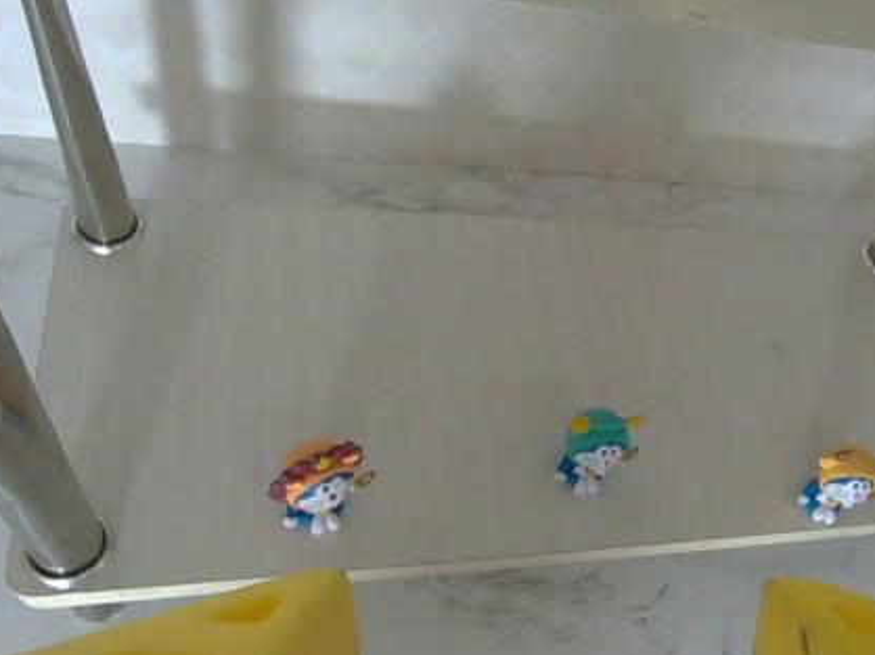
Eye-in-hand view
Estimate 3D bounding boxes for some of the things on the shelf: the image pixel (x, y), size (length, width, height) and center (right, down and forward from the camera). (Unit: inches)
toy figurine with yellow hat: [315, 482], [1.5, 0.8, 1.9], [-1.8, 2.5, 13.3] in
toy figurine with green hat: [597, 440], [1.3, 0.9, 1.8], [2.8, 2.3, 14.4] in

